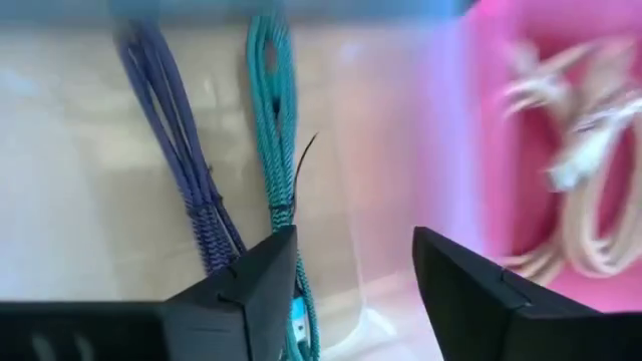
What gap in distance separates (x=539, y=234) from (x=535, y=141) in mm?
69

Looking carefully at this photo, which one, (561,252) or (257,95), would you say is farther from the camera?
(561,252)

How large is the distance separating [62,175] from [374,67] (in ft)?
0.494

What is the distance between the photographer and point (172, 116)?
0.134 meters

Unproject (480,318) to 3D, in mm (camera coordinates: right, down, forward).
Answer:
(33, 28, 67)

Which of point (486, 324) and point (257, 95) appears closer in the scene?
point (486, 324)

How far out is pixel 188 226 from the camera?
150mm

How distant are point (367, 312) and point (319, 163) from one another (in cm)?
9.4

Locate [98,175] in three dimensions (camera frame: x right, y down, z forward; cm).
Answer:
(-9.5, -0.3, 13.5)

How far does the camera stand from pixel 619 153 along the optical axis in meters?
0.268

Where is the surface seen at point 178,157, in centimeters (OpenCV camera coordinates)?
(-6.3, -1.1, 13.9)

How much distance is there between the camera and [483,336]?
0.067 meters

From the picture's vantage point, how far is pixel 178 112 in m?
0.136

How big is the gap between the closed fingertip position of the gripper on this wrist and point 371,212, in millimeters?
75

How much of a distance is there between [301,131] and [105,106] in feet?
0.277

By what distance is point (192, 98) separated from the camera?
0.472 ft

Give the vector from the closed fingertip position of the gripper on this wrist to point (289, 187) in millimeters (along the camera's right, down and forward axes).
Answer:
(-26, -18, 43)

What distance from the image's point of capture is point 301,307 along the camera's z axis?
0.521 ft

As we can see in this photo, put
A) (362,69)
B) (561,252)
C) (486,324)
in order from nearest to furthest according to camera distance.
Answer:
(486,324) < (362,69) < (561,252)

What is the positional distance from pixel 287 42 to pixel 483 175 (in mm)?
149

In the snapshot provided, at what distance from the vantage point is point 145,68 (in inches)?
5.11

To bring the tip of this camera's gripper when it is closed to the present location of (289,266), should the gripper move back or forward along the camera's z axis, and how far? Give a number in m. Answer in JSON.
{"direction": "back", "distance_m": 0.020}

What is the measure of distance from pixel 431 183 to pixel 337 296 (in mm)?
87

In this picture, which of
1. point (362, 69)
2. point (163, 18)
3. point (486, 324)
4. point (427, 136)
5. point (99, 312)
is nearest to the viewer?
point (99, 312)

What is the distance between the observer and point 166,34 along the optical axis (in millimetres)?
134

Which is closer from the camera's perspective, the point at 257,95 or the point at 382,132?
the point at 257,95

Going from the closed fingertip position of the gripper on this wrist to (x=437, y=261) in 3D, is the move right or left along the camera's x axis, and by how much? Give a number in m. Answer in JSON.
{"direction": "right", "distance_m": 0.020}
